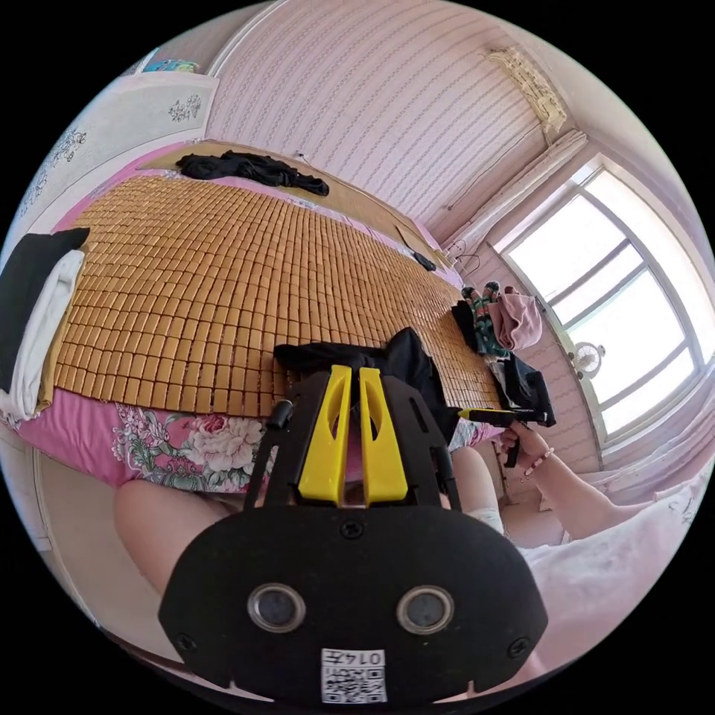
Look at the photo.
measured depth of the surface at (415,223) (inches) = 60.3
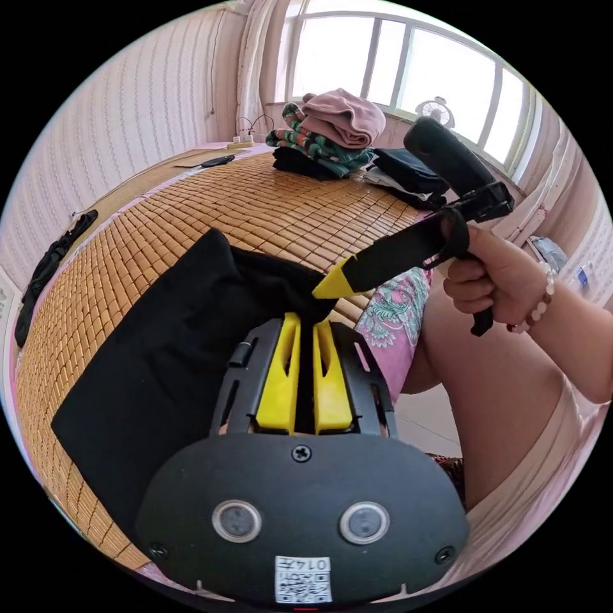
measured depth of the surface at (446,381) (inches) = 8.0
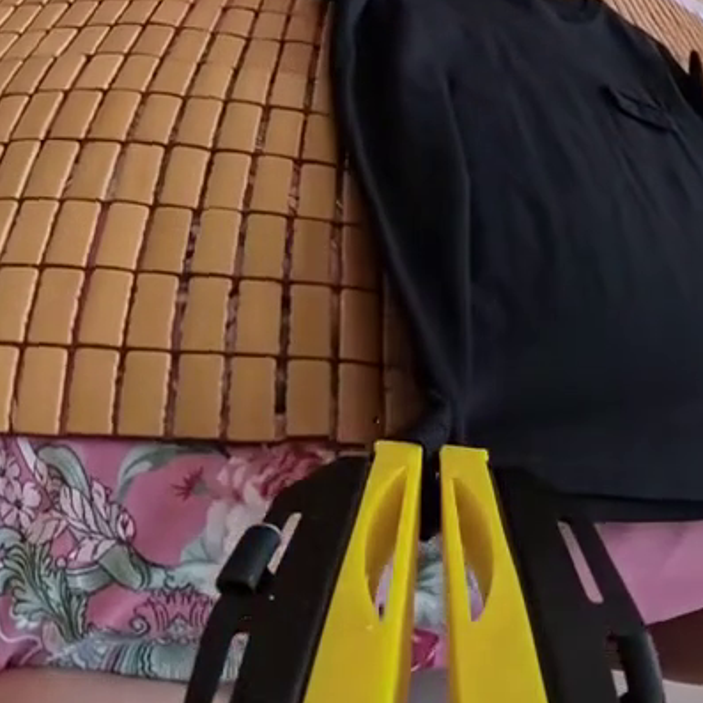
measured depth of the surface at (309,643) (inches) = 2.7
